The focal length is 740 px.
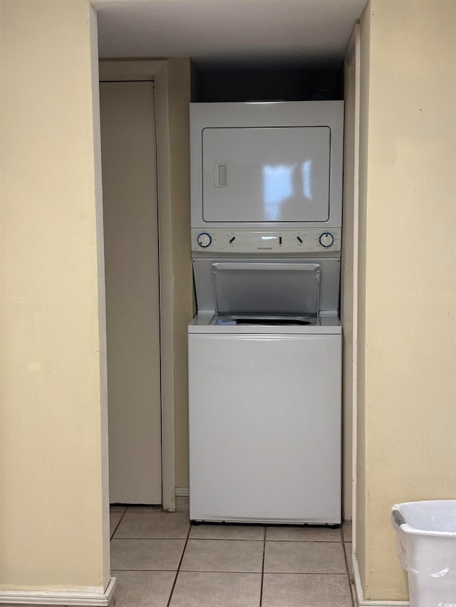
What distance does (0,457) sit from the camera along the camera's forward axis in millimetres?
2648

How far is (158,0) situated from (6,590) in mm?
2151

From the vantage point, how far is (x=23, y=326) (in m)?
2.61

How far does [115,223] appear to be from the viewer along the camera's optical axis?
3.59 m

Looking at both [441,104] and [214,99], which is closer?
[441,104]

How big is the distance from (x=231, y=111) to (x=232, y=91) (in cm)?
52

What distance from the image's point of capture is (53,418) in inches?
103

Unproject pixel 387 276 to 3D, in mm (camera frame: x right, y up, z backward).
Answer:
(544, 92, -2512)

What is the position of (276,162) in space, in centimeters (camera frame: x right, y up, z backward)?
(22, 65, -340)

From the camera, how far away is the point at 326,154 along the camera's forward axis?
337 cm

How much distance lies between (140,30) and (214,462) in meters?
1.91

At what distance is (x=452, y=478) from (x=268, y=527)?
1.18m

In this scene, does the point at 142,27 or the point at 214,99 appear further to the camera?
the point at 214,99

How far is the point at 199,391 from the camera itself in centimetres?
341

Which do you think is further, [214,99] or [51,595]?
[214,99]

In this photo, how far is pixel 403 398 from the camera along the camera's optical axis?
2.54 metres

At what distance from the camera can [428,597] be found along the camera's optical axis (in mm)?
2346

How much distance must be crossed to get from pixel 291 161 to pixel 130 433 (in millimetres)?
1538

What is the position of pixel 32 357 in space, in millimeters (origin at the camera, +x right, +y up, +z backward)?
(-693, -192, -2617)

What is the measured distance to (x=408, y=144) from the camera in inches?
97.0

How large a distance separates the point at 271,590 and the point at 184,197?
1800 mm
